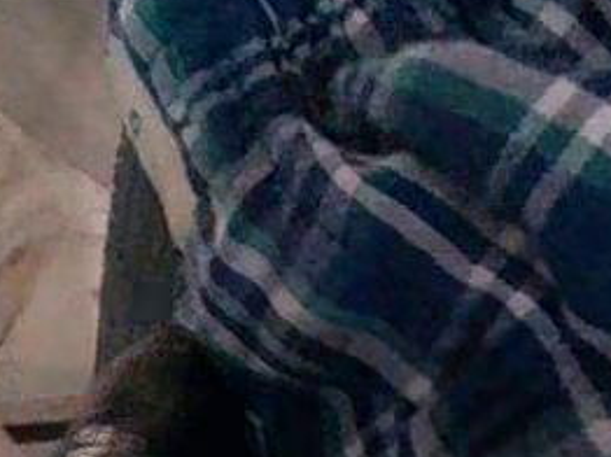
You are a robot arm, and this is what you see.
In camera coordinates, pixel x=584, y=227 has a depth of 59 mm.
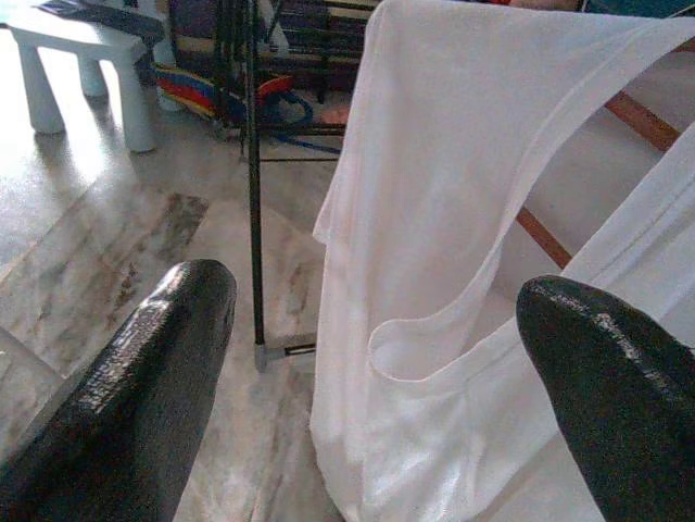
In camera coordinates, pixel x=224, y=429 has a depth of 725 mm.
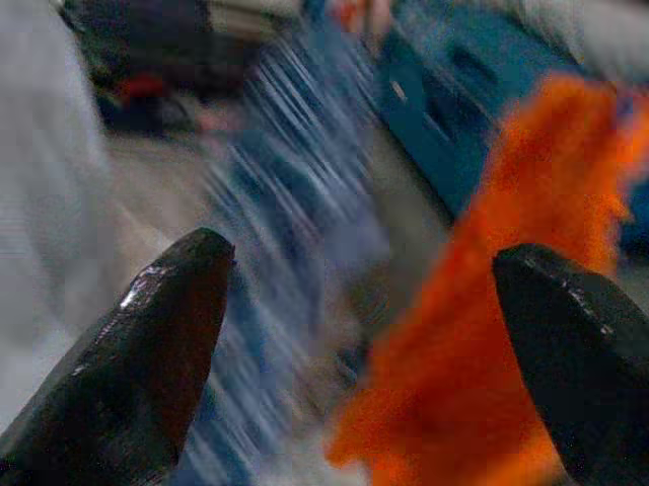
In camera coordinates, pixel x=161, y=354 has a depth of 64 mm.
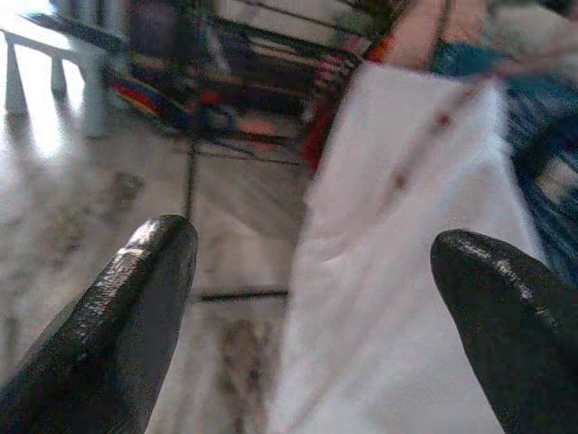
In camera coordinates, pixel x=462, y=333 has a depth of 88 mm.
